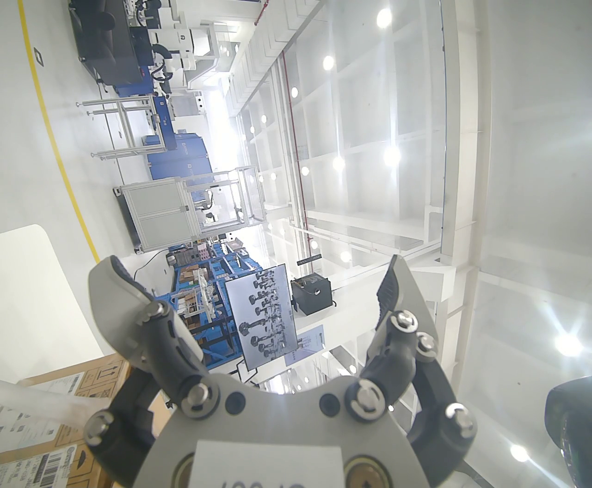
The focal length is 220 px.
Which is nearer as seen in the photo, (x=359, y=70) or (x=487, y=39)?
(x=487, y=39)

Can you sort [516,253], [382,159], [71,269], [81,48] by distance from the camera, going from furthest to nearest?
1. [382,159]
2. [516,253]
3. [81,48]
4. [71,269]

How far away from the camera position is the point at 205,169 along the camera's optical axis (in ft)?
18.45

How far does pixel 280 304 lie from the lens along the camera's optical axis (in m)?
2.57

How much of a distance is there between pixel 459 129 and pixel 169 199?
4.27 metres

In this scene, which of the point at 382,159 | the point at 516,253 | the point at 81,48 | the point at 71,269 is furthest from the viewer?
the point at 382,159

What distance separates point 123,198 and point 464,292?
633.1 cm

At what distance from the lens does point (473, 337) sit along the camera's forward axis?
446.1 cm

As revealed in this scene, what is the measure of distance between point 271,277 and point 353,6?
16.249 feet

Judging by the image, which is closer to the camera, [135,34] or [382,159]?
[135,34]

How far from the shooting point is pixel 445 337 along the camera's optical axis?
452.9 centimetres

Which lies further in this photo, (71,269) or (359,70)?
(359,70)

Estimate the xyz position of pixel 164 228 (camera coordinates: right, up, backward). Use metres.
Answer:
(-1.620, 0.265, -2.999)

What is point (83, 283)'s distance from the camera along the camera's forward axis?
1543mm

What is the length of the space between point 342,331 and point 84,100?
4.57 meters

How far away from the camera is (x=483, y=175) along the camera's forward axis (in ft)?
11.43

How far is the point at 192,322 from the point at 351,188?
449.7 cm

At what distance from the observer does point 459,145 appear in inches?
125.64

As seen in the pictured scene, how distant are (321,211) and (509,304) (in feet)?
14.79

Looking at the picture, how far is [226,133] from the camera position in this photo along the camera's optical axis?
7417 millimetres

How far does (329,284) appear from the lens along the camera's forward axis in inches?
133.65

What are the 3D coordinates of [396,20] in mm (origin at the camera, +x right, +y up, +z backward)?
(1782, 3581, -3191)

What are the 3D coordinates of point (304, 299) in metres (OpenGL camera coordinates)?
(0.320, -0.783, -3.320)
